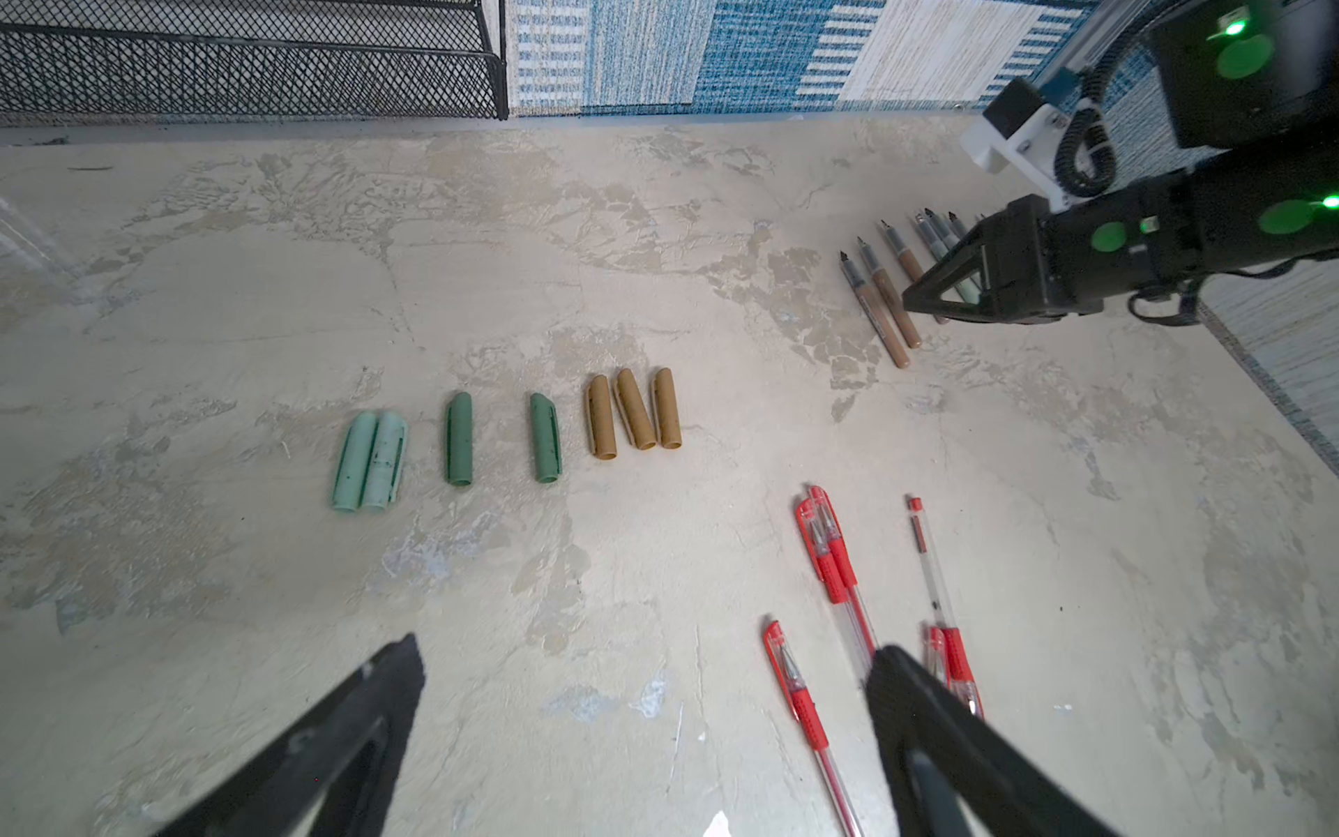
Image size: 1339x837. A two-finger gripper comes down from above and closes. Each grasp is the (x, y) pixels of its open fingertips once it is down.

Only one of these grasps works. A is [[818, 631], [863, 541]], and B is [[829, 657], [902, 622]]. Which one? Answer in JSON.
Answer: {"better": "A", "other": "misses"}

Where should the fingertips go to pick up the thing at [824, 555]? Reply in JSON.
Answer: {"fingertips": [[786, 573], [871, 559]]}

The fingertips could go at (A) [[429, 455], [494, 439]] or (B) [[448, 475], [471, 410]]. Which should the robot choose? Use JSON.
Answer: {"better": "A", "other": "too_narrow"}

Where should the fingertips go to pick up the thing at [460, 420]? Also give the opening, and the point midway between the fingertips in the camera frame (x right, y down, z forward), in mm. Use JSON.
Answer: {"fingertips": [[426, 444], [492, 439]], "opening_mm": 40, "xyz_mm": [-121, 23, 309]}

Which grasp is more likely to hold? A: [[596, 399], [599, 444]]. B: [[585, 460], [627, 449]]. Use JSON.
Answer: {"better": "B", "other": "too_narrow"}

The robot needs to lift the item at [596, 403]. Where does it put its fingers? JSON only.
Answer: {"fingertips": [[585, 368], [615, 481]]}

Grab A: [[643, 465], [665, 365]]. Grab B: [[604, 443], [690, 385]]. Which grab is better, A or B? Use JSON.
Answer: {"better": "A", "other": "blocked"}

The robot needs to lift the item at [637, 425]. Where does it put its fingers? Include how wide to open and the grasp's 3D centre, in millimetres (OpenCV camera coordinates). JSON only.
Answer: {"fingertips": [[616, 368], [683, 460]], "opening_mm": 83, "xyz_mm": [4, 6, 347]}

